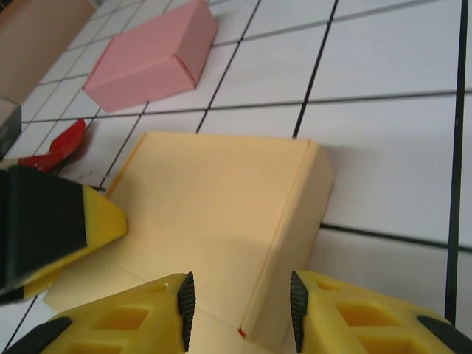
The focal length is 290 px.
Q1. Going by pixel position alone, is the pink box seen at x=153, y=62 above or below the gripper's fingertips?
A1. Above

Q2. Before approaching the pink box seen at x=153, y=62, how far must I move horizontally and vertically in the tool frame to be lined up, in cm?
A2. 8.9 centimetres to the left, then 4.8 centimetres up

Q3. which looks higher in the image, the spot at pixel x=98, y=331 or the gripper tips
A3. The gripper tips

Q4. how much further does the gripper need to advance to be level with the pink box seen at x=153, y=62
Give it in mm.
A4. Roughly 254 millimetres

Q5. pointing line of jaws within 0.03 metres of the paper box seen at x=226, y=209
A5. Yes

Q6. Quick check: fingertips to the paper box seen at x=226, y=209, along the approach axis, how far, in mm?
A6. Roughly 68 millimetres

